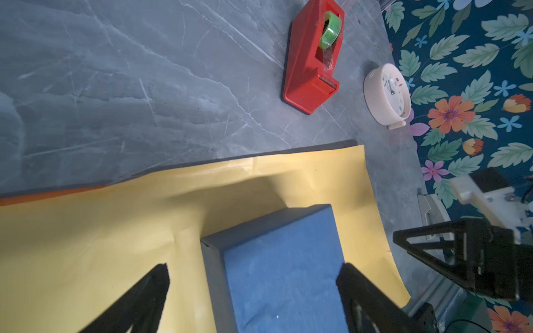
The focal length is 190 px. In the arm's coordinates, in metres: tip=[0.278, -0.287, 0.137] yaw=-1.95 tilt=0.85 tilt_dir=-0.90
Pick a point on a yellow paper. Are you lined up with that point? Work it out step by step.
Yellow paper: pixel (84, 243)
Going straight down, the gripper lands at: (217, 255)
Error right in the image ~ -0.093 m
Error up in the image ~ 0.007 m
Image right, in the arm's axes = (cos(yaw), sin(yaw)) = (cos(-1.95), sin(-1.95)) = (-0.370, -0.929)
Image up, in the arm's axes = (-sin(yaw), cos(yaw)) = (0.929, -0.370)
Move = error right * image right + error up * image up = -0.093 * (-0.370, -0.929) + 0.007 * (0.929, -0.370) = (0.041, 0.084) m
Goal = tip + move = (0.278, -0.287) + (0.041, 0.084) = (0.319, -0.203) m
Length of the move = sqrt(0.041**2 + 0.084**2) = 0.093 m
Lined up (within 0.02 m)? 0.093 >= 0.02, so no
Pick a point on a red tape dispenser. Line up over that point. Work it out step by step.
Red tape dispenser: pixel (317, 30)
Going straight down, the gripper lands at: (217, 255)
Error right in the image ~ 0.127 m
Error up in the image ~ 0.260 m
Image right, in the arm's axes = (cos(yaw), sin(yaw)) = (cos(-1.95), sin(-1.95)) = (-0.370, -0.929)
Image up, in the arm's axes = (-sin(yaw), cos(yaw)) = (0.929, -0.370)
Move = error right * image right + error up * image up = 0.127 * (-0.370, -0.929) + 0.260 * (0.929, -0.370) = (0.195, -0.214) m
Goal = tip + move = (0.278, -0.287) + (0.195, -0.214) = (0.473, -0.501) m
Length of the move = sqrt(0.195**2 + (-0.214)**2) = 0.290 m
Lined up before the move (within 0.02 m)? 0.290 >= 0.02, so no
